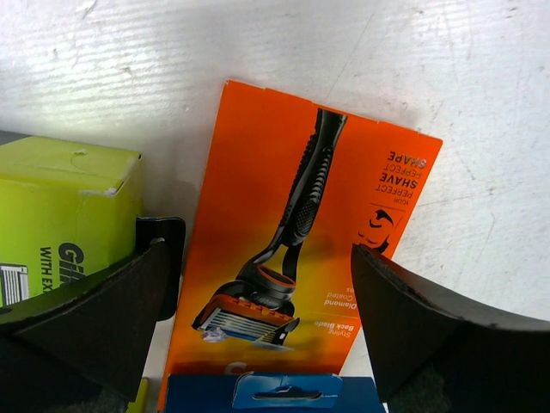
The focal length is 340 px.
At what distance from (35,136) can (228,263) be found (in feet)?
0.317

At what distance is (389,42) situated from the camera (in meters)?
0.152

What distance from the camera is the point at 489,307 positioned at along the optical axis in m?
0.082

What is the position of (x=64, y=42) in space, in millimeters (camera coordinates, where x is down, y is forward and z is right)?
(-65, 130, -82)

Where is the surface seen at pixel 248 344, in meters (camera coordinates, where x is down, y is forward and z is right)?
(0.071, 0.177, -0.013)

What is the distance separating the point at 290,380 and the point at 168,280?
73 mm

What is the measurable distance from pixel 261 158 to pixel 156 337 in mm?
124

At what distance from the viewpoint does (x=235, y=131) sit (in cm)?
13.2

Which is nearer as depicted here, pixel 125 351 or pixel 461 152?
pixel 125 351

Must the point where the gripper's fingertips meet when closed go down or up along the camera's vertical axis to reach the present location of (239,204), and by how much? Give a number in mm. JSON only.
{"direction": "up", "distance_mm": 20}

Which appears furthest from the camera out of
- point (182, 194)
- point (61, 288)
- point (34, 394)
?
point (182, 194)

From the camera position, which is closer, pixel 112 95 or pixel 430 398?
pixel 430 398

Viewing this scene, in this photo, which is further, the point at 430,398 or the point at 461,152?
the point at 461,152

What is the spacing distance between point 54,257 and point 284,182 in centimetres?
8.8

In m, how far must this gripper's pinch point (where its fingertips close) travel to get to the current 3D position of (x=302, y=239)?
0.020

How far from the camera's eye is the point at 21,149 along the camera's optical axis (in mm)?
120

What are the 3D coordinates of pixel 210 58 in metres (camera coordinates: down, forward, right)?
(-0.064, 0.142, -0.026)

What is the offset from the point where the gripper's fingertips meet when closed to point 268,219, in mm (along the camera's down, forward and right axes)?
(-13, 1, 3)

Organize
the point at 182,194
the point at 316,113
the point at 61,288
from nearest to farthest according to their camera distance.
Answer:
1. the point at 61,288
2. the point at 316,113
3. the point at 182,194

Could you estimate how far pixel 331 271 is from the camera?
16.7 cm

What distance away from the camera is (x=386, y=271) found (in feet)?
0.356

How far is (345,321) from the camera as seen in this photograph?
18.2cm

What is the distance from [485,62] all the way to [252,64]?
11.4 cm

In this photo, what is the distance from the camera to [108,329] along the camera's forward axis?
9.3 cm

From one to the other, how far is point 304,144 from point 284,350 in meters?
0.113

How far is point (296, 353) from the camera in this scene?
0.611ft

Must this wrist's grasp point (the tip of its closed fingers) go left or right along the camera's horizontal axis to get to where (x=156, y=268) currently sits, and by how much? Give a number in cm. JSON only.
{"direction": "left", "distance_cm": 4.0}
